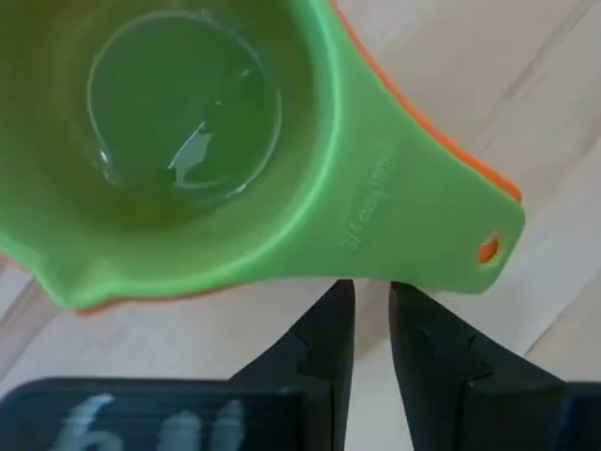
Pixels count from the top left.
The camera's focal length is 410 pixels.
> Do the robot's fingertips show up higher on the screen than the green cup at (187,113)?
No.
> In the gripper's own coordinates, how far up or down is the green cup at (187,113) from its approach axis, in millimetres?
You'd move 46 millimetres up.
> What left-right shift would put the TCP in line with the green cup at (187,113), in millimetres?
Around 57 millimetres left.
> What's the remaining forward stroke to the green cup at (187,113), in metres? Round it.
Around 0.03 metres forward.
